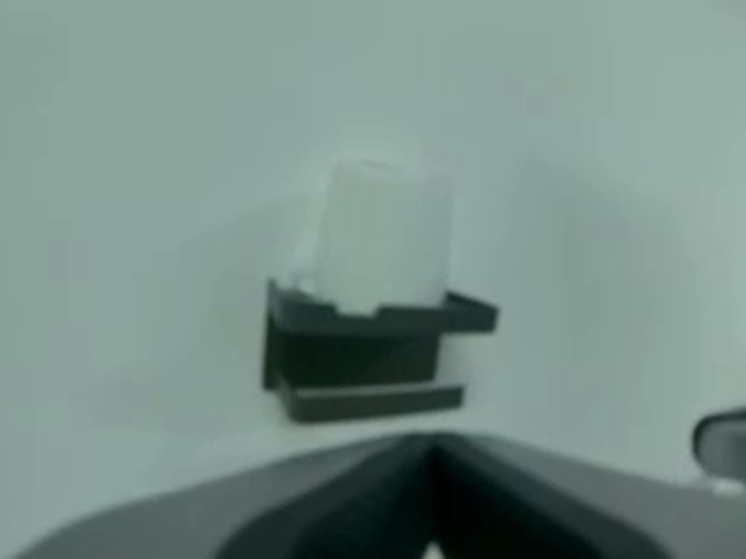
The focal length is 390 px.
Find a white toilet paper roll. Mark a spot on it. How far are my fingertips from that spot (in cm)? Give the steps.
Where the fingertips would meet: pixel (452, 419), depth: about 11.0 cm
White toilet paper roll: pixel (384, 229), depth: about 26.4 cm
Forward = object depth - fingertip depth = 26.4 - 11.0 = 15.4 cm
Right of the fingertips: about -3.6 cm
Down from the fingertips: about -6.1 cm
Straight-line distance = sqrt(forward^2 + right^2 + down^2) = sqrt(15.4^2 + (-3.6)^2 + (-6.1)^2) = 17.0 cm
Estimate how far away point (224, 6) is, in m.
0.27
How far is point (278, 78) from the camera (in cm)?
29.6
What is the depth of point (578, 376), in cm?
48.3
